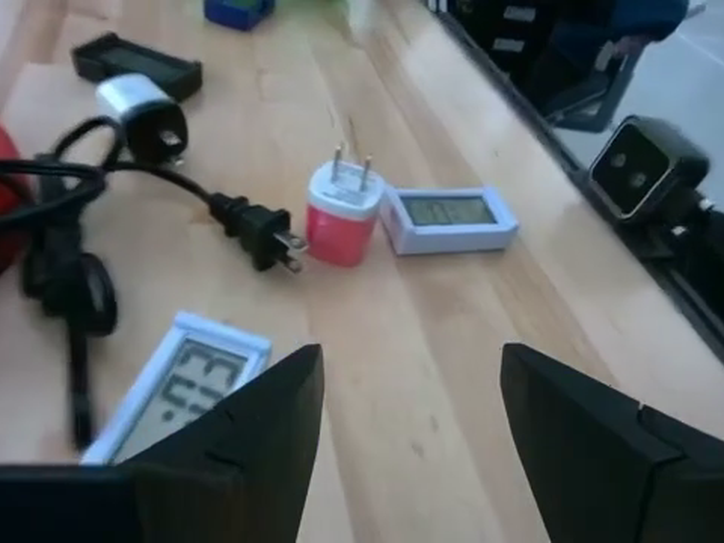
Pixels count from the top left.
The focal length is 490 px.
Q1. Give your best guess for how wide the pink-and-white plug at column 343, row 216 is. No need to be exact.
A1. I'd say 3 cm.

Q2. Work out how far the pink-and-white plug at column 343, row 216 is from the camera's viewpoint. No need to be exact.
A2. It's 20 cm away.

Q3. Let me know the length of the pink-and-white plug at column 343, row 216. No need to be exact.
A3. It's 4 cm long.

